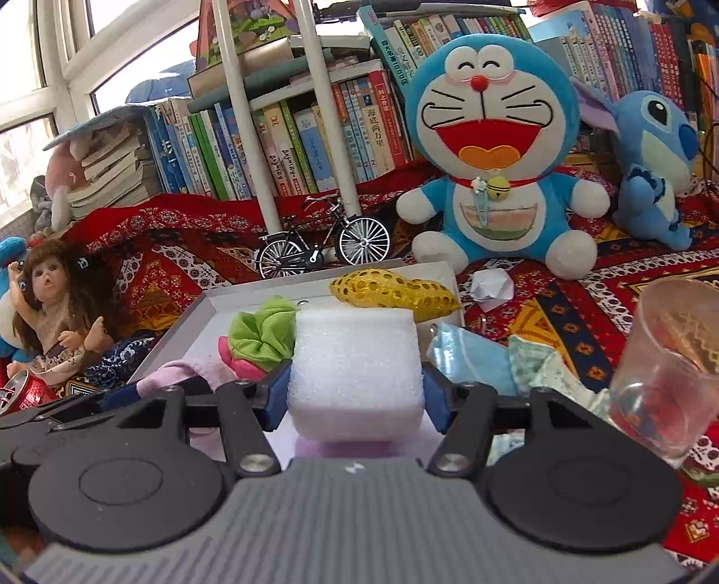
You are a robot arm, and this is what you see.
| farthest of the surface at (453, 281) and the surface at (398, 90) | surface at (398, 90) |
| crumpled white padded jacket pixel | Not visible |
